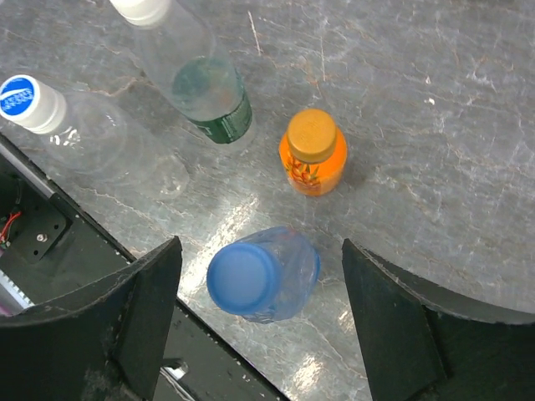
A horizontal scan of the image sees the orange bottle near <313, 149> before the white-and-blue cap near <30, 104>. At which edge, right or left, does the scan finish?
left
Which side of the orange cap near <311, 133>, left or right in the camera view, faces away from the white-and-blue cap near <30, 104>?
right
